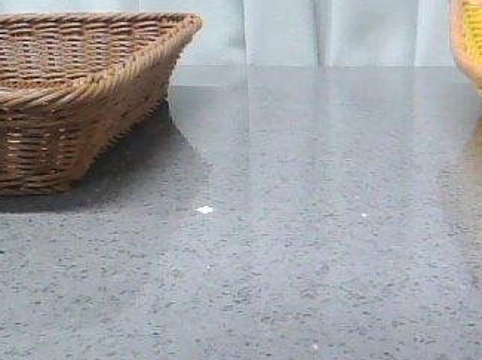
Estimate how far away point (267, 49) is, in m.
0.827
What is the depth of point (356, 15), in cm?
80.9
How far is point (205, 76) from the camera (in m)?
0.841
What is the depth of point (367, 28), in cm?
81.8
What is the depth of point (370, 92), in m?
0.852
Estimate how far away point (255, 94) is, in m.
0.849
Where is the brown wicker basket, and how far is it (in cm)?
(117, 67), 66.9 cm
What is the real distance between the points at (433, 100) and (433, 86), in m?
0.016
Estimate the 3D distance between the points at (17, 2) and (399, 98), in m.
0.452
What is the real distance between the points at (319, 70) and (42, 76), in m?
0.312
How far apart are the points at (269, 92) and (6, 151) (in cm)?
49.0
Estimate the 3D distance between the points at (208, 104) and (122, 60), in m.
0.194
